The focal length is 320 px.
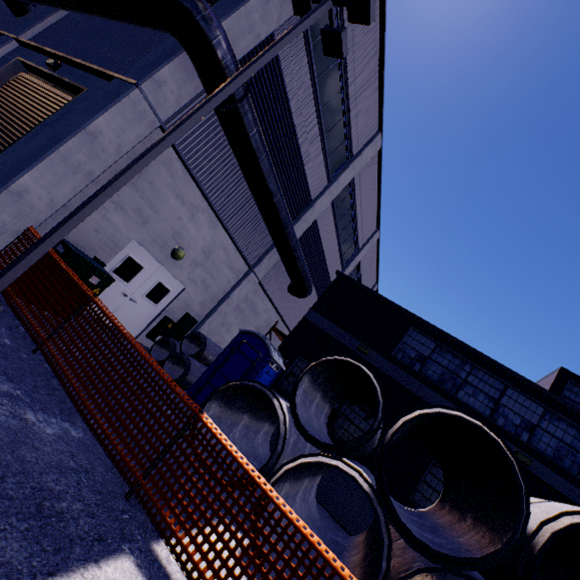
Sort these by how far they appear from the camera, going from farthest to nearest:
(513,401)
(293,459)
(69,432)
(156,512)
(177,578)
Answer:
(513,401), (293,459), (69,432), (156,512), (177,578)

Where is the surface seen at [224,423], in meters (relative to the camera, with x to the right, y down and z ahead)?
(-1.61, 3.28, 7.84)

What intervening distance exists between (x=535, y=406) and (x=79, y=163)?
15.2m

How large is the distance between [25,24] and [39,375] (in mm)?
13731

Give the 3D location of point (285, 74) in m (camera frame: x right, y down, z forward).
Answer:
(-0.16, -7.00, 10.38)

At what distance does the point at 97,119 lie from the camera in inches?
276

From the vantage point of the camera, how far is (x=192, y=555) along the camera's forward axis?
3369mm

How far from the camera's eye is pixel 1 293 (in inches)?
242

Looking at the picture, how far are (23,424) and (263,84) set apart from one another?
34.0 feet

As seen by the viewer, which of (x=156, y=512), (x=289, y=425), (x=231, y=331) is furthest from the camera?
(x=231, y=331)

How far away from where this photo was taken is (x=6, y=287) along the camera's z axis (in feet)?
18.6

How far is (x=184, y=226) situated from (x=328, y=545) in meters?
9.66

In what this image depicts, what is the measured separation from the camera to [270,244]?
14420 millimetres

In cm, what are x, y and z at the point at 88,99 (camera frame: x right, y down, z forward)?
(-466, -441, 745)

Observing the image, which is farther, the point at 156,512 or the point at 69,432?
the point at 69,432

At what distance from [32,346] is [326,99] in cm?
1258

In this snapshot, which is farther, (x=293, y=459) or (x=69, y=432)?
(x=293, y=459)

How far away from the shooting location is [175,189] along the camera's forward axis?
949cm

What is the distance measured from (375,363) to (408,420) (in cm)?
778

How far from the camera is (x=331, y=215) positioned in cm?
1736

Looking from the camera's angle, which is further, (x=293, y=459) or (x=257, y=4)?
(x=257, y=4)

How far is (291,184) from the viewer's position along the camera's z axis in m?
13.5

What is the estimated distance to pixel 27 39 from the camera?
1119 centimetres
